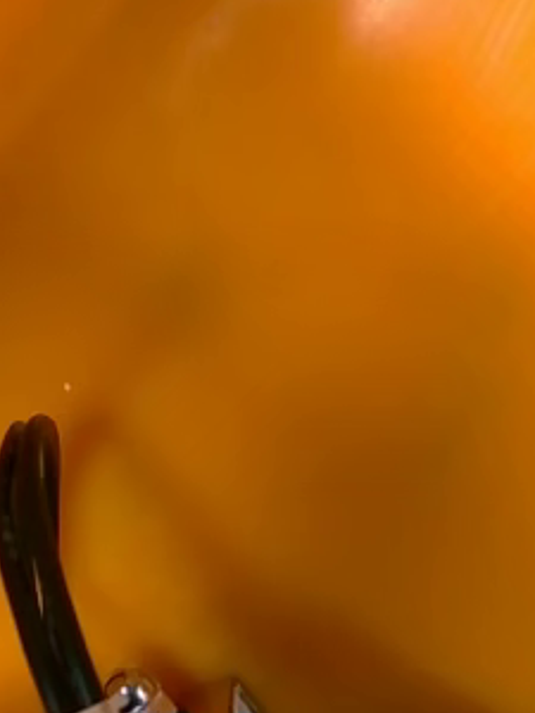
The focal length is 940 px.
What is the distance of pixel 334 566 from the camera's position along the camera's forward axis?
0.316 feet

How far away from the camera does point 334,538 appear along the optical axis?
96mm

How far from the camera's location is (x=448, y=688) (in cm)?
10.0

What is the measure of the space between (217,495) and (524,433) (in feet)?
0.101

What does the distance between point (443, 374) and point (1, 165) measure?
0.046 meters

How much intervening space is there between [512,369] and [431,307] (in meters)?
0.010

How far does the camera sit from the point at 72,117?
0.085 metres

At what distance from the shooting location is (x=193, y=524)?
9.5 cm

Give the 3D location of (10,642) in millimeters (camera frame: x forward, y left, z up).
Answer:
(100, 28, -31)

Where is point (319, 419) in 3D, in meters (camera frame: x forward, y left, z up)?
(0.092, -0.005, -0.006)

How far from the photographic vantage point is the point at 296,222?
0.087m

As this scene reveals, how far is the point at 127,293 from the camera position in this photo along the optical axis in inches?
3.50

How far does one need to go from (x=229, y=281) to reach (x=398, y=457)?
24mm

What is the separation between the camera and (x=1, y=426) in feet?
0.304

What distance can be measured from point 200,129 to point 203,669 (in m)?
0.056

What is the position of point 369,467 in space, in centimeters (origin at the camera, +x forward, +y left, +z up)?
(9.3, -1.0, -1.1)

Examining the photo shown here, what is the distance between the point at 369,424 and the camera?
0.092m
